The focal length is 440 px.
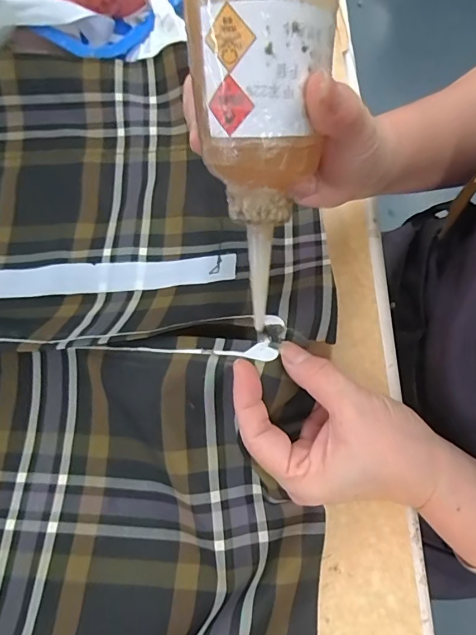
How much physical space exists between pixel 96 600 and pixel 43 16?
447 millimetres

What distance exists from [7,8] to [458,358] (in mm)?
449

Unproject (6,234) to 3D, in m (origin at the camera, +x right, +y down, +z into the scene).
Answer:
(-0.179, -0.064, 0.376)

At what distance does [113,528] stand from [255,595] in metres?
0.100

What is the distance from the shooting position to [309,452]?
223mm

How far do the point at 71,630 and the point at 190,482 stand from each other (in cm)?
11.0

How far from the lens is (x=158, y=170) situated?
14.90 inches

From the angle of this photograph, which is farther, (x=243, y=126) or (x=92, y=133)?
(x=92, y=133)

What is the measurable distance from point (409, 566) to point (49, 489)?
230mm

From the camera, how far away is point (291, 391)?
0.818 ft

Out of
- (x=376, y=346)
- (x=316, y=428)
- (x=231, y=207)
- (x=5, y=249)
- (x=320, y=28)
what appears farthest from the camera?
(x=5, y=249)

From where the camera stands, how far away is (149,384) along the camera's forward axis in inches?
10.79

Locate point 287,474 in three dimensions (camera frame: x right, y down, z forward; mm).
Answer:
(26, 81, 216)

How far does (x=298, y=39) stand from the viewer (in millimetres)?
173

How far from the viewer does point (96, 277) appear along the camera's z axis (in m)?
0.342

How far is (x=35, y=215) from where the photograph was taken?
1.246 feet

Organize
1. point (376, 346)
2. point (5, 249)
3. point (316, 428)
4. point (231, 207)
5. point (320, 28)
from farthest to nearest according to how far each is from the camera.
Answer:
1. point (5, 249)
2. point (376, 346)
3. point (316, 428)
4. point (231, 207)
5. point (320, 28)

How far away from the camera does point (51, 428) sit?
30.4 centimetres

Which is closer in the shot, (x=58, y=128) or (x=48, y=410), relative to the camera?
(x=48, y=410)

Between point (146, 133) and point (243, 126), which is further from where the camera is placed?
point (146, 133)

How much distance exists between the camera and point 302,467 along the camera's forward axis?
0.217m

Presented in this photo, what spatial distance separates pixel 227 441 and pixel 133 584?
0.103 m

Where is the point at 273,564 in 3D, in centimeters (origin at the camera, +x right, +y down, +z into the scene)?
(2.1, 14.1, 23.7)
